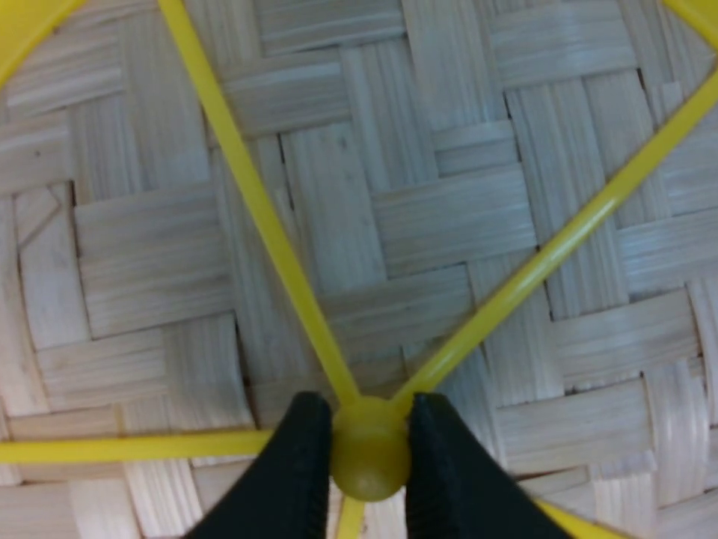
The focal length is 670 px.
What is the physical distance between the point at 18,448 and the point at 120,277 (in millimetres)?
36

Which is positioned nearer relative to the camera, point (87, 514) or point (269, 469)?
point (269, 469)

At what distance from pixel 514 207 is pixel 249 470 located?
61mm

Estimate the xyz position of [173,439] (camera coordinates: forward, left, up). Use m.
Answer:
(0.113, 0.031, -0.028)

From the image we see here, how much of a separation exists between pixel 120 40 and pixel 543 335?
87 mm

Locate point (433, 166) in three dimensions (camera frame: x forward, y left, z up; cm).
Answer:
(11.4, -1.3, 1.7)

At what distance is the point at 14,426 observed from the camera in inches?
4.60

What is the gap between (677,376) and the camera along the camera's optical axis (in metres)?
0.119

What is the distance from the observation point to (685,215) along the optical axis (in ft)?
0.394

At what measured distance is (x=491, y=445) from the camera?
4.60 inches

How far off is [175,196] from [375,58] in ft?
0.133

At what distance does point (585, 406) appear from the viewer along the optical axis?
4.62 inches

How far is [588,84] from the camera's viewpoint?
0.116m

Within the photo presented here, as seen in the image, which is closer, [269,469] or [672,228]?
[269,469]

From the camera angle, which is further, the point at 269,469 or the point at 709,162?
the point at 709,162

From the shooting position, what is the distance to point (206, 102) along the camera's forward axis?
0.369 ft

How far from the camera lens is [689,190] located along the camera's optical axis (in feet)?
0.396

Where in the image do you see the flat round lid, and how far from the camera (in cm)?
(397, 224), 11.4 cm
